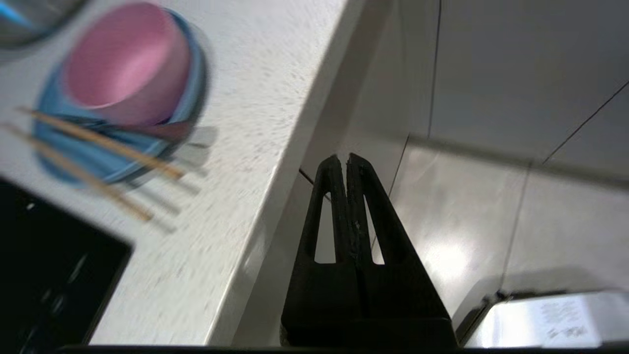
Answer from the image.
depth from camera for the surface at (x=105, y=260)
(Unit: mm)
I'd say 297 millimetres.
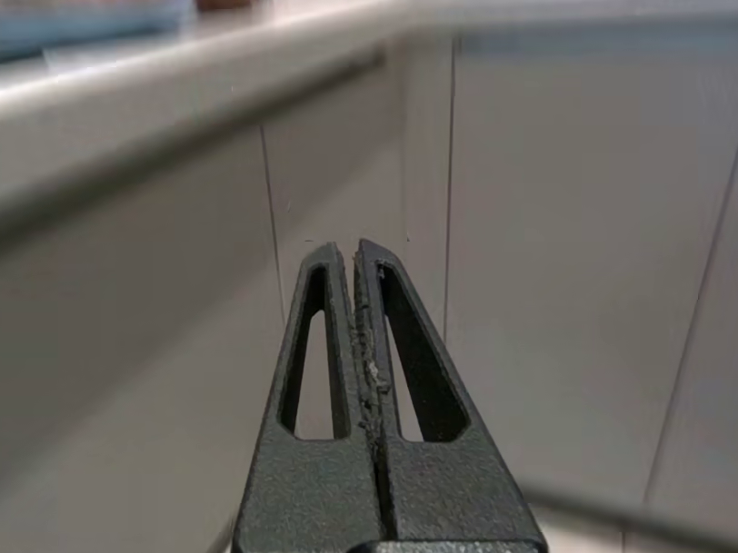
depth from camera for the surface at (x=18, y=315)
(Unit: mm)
I'd say 288 millimetres.
